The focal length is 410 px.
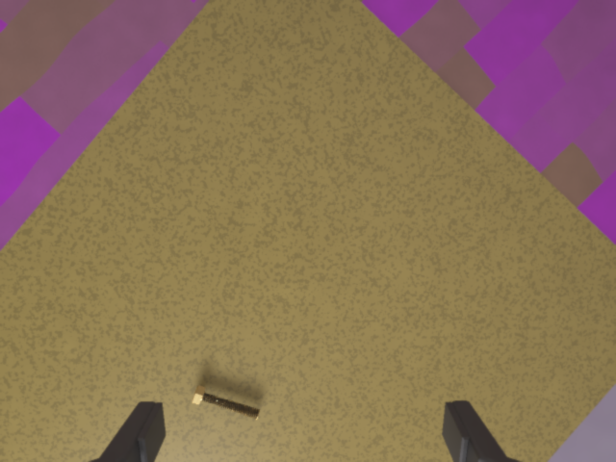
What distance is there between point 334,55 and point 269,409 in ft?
0.679

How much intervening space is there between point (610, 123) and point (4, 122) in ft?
1.121

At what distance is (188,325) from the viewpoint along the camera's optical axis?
232mm

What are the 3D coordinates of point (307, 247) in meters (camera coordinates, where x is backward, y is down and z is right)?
(-0.233, 0.010, 0.000)

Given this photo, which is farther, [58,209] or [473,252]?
[473,252]

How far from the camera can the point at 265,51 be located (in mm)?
221

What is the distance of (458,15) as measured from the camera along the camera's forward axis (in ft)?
0.749

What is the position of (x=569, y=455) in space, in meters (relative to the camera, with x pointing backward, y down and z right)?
(-0.597, 0.331, 0.385)

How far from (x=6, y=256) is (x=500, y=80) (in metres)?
0.293

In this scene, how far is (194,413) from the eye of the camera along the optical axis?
0.237 metres

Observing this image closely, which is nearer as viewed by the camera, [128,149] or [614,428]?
[128,149]

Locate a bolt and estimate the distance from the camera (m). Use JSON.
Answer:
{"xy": [224, 403], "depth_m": 0.230}

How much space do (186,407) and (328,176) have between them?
0.157 m

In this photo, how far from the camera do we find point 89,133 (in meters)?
0.218

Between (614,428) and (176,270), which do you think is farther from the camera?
(614,428)

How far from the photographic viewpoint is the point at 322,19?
0.729 ft

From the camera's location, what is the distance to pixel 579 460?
22.88 inches

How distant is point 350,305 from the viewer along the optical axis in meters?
0.238
